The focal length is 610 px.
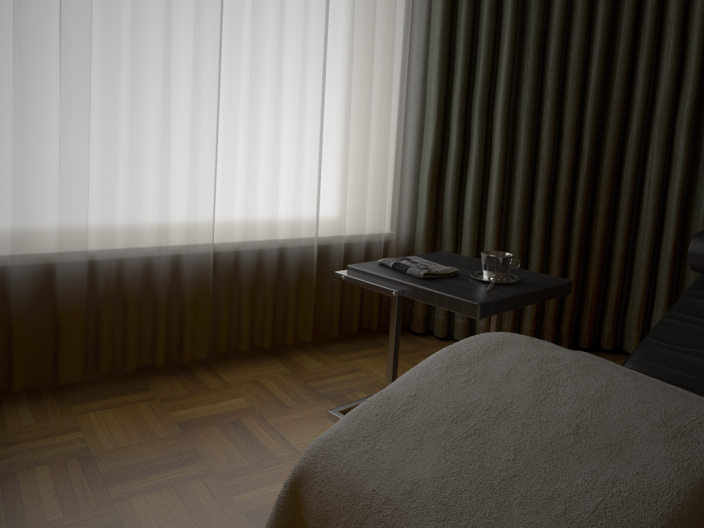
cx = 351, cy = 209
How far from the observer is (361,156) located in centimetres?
266

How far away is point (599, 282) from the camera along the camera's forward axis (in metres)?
2.74

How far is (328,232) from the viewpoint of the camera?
104 inches

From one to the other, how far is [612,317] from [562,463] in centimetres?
200

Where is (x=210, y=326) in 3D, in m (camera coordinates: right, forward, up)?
(-0.55, 2.36, -0.46)

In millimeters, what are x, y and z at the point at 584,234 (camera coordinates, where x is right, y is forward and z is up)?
(1035, 2709, -110)

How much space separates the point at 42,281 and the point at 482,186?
179cm

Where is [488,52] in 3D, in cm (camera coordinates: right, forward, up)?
(59, 263, 68)

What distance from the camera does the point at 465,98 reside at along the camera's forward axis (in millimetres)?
2693

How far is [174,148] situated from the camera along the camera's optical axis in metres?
2.21

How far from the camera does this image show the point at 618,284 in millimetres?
2730

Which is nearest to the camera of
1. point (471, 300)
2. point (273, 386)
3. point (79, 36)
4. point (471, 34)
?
point (471, 300)

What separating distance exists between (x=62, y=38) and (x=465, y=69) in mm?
1594

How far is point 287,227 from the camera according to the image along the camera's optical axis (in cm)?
252

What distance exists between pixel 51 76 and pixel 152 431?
1.17 m

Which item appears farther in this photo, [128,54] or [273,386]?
[273,386]

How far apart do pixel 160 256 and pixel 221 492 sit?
0.91 meters

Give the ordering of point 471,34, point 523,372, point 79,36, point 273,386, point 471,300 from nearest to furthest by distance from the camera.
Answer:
point 523,372
point 471,300
point 79,36
point 273,386
point 471,34

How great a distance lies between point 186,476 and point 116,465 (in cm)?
20

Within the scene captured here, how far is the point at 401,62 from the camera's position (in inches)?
108

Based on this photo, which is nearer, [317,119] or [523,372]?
[523,372]

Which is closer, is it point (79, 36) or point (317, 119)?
point (79, 36)

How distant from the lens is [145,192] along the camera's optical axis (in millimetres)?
2172
